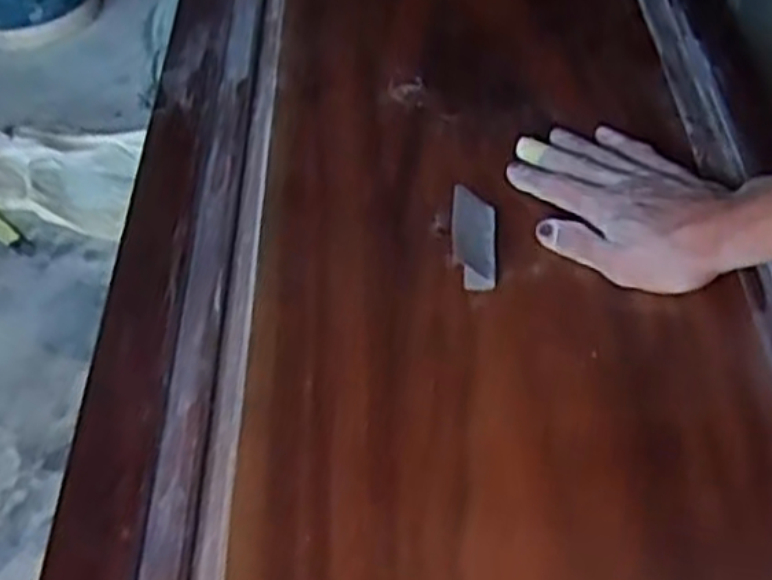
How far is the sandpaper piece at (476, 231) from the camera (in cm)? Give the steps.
Edge pixels: (469, 190), (471, 291)
True size ≈ 6.6 cm
Size in pixels = √((471 − 469)² + (291 − 190)²) = 101 px
Focal length ≈ 940 px
Depth = focal length × true size ÷ size in pixels = 940 × 6.6 ÷ 101 = 61.4 cm
